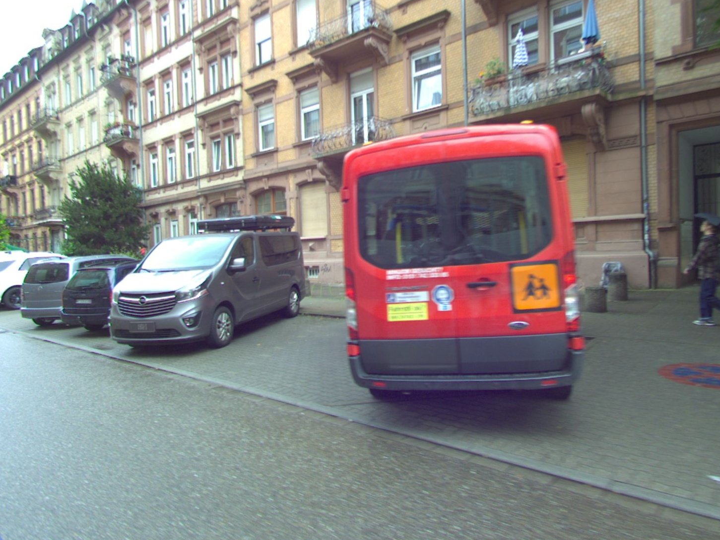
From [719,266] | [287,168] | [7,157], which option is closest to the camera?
[719,266]

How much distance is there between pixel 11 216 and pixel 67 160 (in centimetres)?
1517

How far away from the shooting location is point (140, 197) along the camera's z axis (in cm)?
2650

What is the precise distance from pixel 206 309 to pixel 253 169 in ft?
48.9

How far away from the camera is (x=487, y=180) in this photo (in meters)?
4.02

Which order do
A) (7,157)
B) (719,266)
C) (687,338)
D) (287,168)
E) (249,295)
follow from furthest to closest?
(7,157) > (287,168) > (249,295) > (719,266) > (687,338)

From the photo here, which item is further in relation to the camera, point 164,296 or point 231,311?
point 231,311

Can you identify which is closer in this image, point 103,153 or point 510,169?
point 510,169

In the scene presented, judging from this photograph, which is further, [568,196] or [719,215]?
[719,215]

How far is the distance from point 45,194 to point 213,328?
38790 millimetres

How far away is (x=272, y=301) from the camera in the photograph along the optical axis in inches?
399

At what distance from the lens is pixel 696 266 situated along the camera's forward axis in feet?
25.7

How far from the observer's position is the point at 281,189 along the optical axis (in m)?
20.7

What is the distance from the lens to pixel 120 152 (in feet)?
97.1

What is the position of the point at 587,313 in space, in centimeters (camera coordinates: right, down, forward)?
(179, 34, 394)

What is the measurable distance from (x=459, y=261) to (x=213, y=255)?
8242 millimetres

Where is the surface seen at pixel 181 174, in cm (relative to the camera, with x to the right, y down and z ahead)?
(-934, -485, 2573)

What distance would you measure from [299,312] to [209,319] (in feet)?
12.9

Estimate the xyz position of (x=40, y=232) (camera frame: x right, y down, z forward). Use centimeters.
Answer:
(-2639, -299, 4041)

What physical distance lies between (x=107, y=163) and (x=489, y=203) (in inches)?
1297

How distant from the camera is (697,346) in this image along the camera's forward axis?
652 cm

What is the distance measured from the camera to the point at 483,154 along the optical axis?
3.93m

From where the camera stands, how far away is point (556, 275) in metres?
3.87
